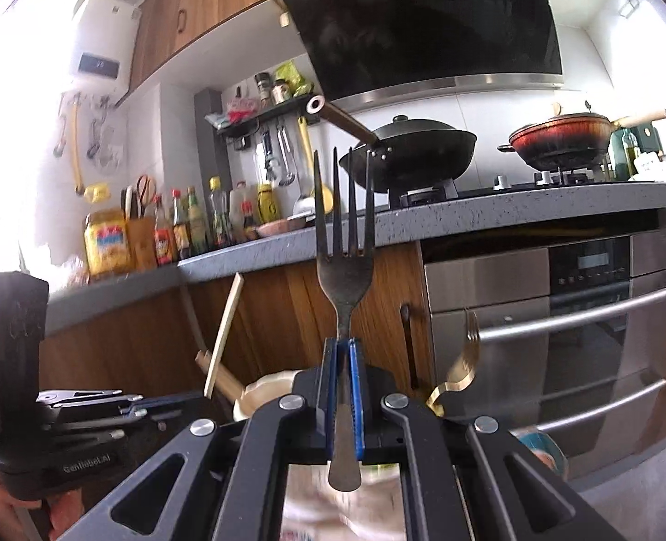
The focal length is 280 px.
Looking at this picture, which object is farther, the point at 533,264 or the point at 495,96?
the point at 495,96

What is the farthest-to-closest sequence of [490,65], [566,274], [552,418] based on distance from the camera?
1. [490,65]
2. [552,418]
3. [566,274]

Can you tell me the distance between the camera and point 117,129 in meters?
0.838

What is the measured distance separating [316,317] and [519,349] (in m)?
0.346

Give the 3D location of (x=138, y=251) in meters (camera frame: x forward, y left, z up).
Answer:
(0.807, 0.666, 0.070)

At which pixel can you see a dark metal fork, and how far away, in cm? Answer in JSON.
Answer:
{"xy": [344, 271], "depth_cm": 12.2}

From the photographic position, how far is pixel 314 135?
0.976 metres

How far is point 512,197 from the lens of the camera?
1.045 feet

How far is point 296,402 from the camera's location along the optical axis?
80 mm

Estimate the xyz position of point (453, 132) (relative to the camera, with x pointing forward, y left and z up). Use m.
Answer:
(0.520, -0.256, 0.299)

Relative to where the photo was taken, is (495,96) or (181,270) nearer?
(181,270)

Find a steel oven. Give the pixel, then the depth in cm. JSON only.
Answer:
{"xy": [552, 327], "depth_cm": 31.3}

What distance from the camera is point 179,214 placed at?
2.581 feet

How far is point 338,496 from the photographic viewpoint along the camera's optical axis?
0.572 ft

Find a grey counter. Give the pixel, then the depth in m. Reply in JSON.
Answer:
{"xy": [483, 216], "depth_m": 0.337}

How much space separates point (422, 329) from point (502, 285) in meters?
0.144

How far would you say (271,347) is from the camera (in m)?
0.516

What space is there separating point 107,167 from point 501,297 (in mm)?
1315

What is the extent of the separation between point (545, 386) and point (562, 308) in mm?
149

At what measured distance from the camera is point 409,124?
551mm
